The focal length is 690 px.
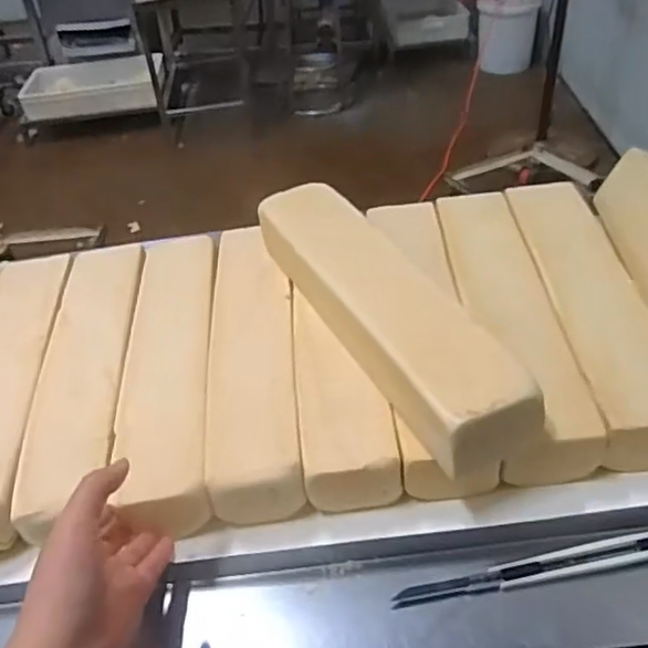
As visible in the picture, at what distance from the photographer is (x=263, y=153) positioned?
278.9 centimetres

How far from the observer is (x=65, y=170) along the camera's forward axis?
2644 millimetres

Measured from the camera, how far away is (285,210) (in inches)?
25.66

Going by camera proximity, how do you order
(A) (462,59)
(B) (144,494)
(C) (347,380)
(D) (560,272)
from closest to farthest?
(B) (144,494) < (C) (347,380) < (D) (560,272) < (A) (462,59)

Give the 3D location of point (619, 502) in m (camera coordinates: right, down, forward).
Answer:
(0.215, 0.130, 0.500)

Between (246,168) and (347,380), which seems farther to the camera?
(246,168)

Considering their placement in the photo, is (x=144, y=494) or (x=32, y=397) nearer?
(x=144, y=494)

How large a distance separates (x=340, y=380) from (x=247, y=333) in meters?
0.110

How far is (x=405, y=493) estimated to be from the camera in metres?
0.525

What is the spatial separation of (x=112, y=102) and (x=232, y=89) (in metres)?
0.482

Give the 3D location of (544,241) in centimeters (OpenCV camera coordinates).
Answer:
(21.3, -8.0, 66.5)

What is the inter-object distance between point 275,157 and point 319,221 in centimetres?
221.9

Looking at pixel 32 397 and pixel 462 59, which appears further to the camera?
pixel 462 59

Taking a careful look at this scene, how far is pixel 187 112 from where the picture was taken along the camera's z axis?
2.753 meters

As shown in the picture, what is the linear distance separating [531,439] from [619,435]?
6.5cm

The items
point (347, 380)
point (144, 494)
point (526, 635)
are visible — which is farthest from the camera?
point (347, 380)

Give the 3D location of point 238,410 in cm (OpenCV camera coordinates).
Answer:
(-6.8, 6.9, 54.4)

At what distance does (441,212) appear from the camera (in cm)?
72.3

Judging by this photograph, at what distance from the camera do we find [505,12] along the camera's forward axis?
8.455 ft

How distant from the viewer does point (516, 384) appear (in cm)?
46.0

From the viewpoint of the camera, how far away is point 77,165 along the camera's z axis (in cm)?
263.6

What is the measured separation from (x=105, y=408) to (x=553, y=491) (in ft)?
1.175

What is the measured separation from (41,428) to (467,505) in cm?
34.0
